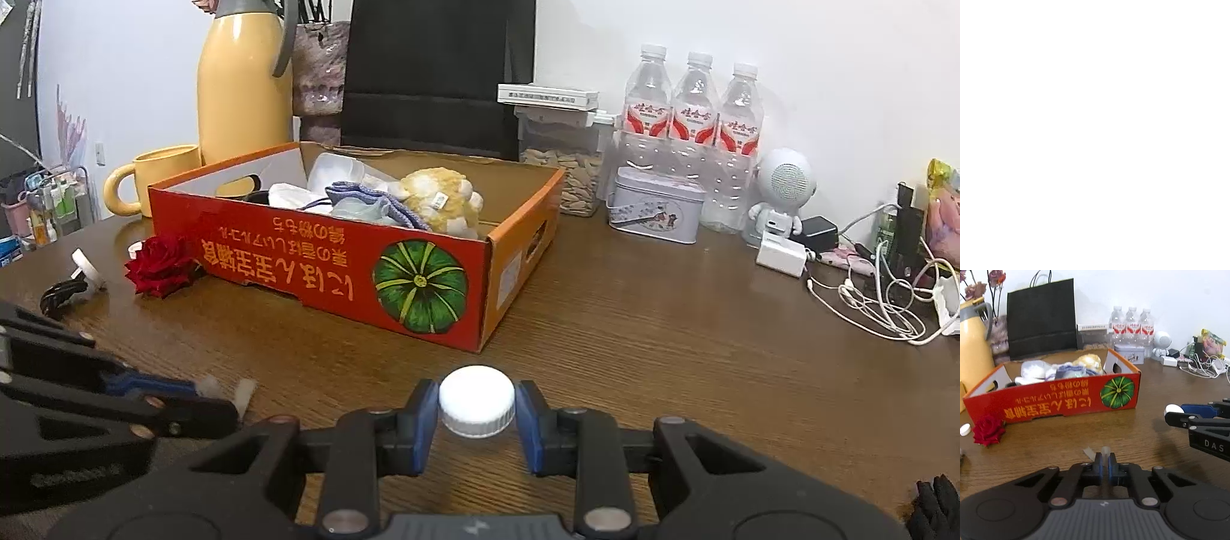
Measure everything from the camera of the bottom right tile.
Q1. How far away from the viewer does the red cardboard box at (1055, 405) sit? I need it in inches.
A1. Around 10 in

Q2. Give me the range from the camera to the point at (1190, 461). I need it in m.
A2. Around 0.17 m

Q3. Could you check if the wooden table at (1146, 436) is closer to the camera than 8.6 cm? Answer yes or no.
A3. No

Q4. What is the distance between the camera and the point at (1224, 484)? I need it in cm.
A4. Around 12 cm

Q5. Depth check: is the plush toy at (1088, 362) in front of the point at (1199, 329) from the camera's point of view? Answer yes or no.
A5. Yes

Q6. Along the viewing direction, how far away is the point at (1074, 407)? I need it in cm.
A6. Around 26 cm

